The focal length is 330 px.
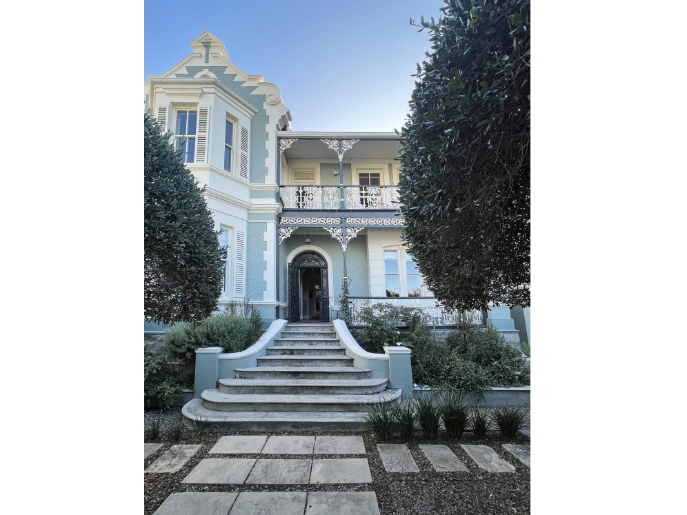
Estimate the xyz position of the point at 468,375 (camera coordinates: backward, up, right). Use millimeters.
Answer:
(-5573, -1984, 2105)

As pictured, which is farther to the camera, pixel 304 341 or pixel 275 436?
pixel 304 341

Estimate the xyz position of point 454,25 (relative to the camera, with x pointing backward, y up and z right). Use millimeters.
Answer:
(-1636, 1149, 547)

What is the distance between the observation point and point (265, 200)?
853cm

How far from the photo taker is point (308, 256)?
10.2 m

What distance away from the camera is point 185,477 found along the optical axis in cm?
266

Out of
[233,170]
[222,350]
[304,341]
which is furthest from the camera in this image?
[233,170]

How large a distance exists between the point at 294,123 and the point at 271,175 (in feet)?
7.86

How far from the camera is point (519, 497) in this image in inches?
91.6

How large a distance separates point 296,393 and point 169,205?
3.26 meters

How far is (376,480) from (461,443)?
1245 mm

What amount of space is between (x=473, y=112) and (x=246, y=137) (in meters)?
8.00

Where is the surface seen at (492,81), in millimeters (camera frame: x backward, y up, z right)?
(-1541, 821, 690)

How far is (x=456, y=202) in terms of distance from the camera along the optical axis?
2000 millimetres

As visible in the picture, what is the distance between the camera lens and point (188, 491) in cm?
243

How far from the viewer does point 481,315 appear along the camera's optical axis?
764cm

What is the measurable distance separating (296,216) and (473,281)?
687 centimetres

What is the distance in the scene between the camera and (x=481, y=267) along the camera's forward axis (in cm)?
247

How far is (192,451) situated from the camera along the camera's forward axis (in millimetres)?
3201

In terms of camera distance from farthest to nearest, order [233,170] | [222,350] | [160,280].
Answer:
[233,170]
[222,350]
[160,280]

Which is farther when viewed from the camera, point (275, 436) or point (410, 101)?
point (275, 436)

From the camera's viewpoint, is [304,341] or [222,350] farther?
[304,341]

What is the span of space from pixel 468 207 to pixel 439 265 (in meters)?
0.77
